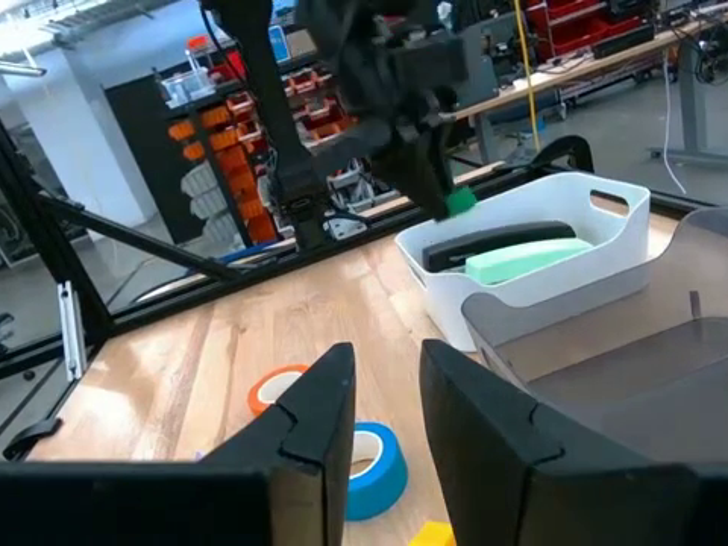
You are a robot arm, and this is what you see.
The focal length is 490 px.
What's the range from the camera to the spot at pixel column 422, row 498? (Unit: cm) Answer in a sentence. From the viewpoint of this photo, the spot at pixel column 422, row 498 is 29.8 centimeters away.
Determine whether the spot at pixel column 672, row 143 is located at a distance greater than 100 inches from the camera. yes
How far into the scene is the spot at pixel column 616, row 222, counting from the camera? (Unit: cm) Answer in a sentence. The spot at pixel column 616, row 222 sits 44.2 centimeters from the camera.
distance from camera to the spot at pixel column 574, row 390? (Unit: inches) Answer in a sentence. The spot at pixel column 574, row 390 lies at roughly 13.5 inches from the camera.
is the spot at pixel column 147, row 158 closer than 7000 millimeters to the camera yes
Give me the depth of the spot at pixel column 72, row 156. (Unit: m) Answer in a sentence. Relative to the camera, the spot at pixel column 72, row 156 sits at a depth of 4.693 meters.
